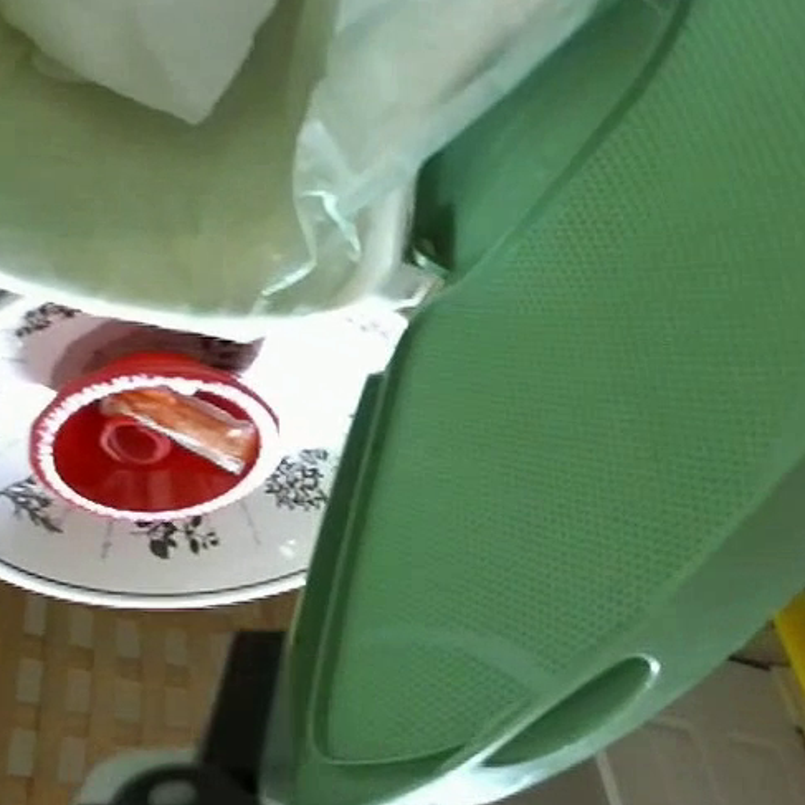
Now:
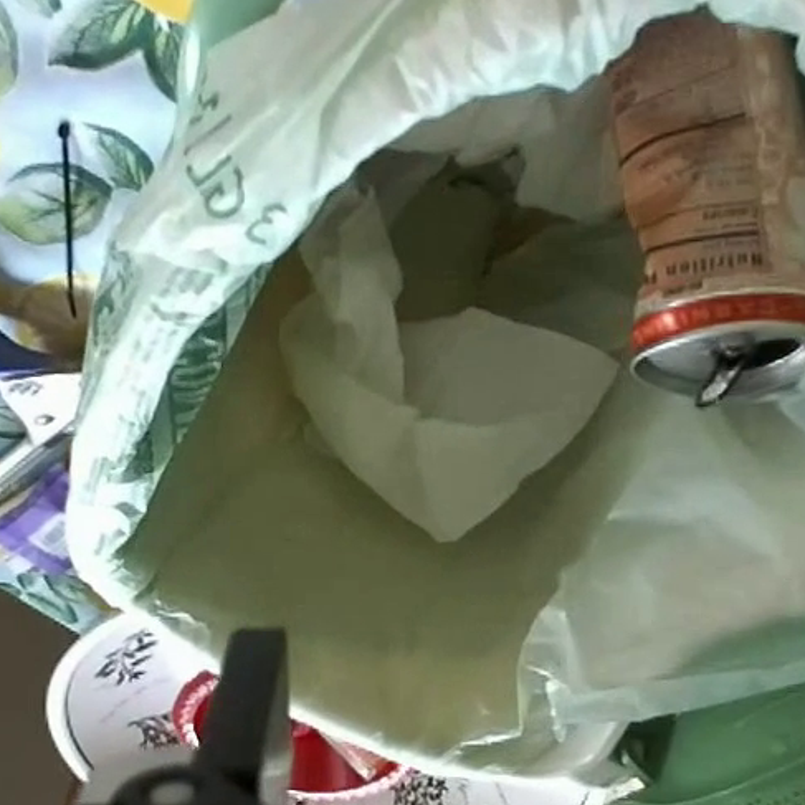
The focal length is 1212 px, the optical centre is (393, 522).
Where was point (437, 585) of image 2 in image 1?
[204, 163]
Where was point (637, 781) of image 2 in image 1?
[436, 277]
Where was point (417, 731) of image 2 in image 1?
[220, 294]
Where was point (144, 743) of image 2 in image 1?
[17, 511]
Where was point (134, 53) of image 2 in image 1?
out of view
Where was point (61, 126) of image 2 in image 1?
out of view
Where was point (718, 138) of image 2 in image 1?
out of view
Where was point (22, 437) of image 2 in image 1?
out of view
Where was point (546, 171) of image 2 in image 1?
out of view
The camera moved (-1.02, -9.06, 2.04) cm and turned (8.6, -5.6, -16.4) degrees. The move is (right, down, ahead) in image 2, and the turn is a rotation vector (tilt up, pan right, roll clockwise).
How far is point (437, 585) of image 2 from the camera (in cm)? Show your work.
Match in image 1: (204, 163)
Lens distortion: small
Without the rotation = (204, 163) rotated by (-8.6, 5.6, 16.4) degrees = (406, 333)
Shift in y = 333 - 585 = -252 px
Pixels from centre = 333 - 522 = -189 px
Depth = (focal length × move down - pixels from centre × move ahead) / shift = (1212 × (-9.06) - (-189) × 2.04) / (-252) = (-10980.72 - (-385.56)) / (-252) = -10595.16 / (-252) = 42.0 cm
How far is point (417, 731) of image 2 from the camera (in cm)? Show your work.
Match in image 1: (220, 294)
Lens distortion: small
Without the rotation = (220, 294) rotated by (-8.6, 5.6, 16.4) degrees = (384, 455)
Shift in y = 455 - 731 = -276 px
Pixels from centre = 455 - 522 = -67 px
Depth = (focal length × move down - pixels from centre × move ahead) / shift = (1212 × (-9.06) - (-67) × 2.04) / (-276) = (-10980.72 - (-136.68)) / (-276) = -10844.04 / (-276) = 39.3 cm
